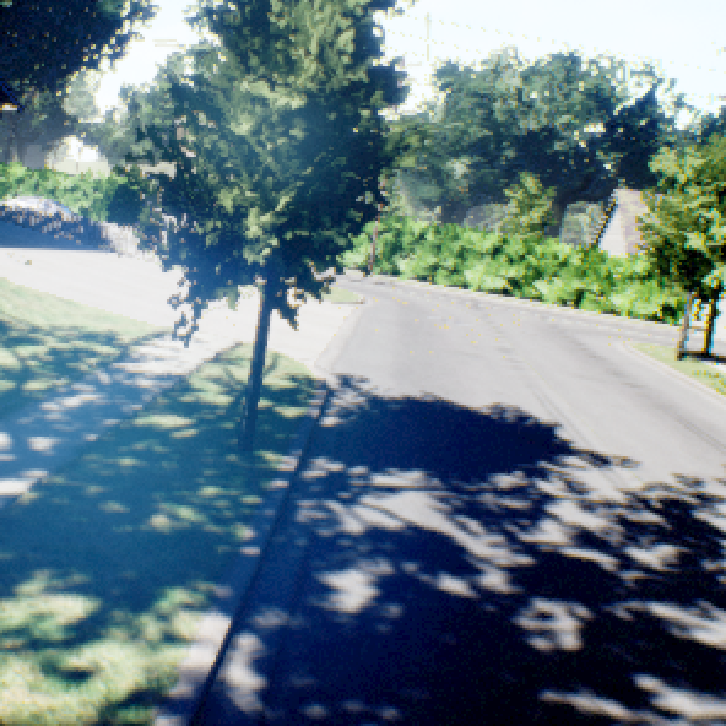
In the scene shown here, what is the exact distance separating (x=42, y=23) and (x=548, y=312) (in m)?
54.7

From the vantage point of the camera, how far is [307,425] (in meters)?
11.0

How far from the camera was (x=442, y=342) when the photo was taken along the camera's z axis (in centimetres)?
2252

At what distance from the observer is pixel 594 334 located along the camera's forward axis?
32.6 meters

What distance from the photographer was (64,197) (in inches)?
1747

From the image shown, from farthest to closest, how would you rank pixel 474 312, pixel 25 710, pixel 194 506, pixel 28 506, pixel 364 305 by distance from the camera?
pixel 474 312 > pixel 364 305 > pixel 194 506 > pixel 28 506 > pixel 25 710

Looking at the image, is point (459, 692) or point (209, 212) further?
point (209, 212)

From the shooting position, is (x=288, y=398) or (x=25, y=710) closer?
(x=25, y=710)

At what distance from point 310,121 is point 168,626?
5.13 meters

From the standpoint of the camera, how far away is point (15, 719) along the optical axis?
14.0ft

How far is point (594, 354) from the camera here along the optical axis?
26477mm

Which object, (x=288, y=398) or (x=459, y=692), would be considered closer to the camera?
(x=459, y=692)

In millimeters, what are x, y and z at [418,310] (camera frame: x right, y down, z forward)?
(1884, -2096, 30020)

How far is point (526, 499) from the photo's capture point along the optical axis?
1037cm

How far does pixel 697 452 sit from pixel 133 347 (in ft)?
31.5

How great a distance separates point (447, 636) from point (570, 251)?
132 ft

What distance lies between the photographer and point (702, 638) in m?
7.72

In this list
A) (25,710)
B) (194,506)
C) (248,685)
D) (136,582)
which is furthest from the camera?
(194,506)

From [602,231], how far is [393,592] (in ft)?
193

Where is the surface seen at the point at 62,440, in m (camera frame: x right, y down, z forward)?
(-3.22, 0.84, 8.33)

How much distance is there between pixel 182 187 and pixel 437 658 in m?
4.76

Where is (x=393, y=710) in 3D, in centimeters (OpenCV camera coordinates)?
(11, 206, 554)

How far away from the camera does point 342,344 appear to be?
61.5 feet
